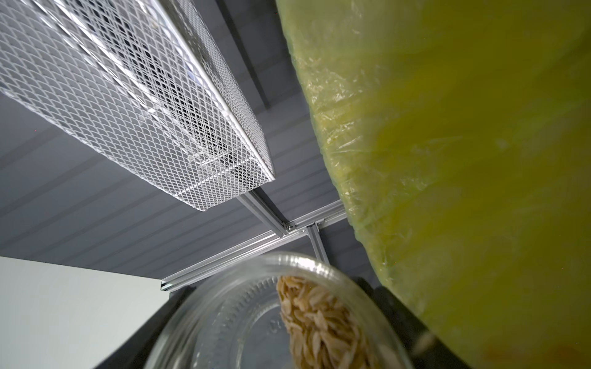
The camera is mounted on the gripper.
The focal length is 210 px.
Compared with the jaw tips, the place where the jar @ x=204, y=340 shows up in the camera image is lower.
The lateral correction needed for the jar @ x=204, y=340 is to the left.
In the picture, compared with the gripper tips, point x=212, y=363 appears lower.
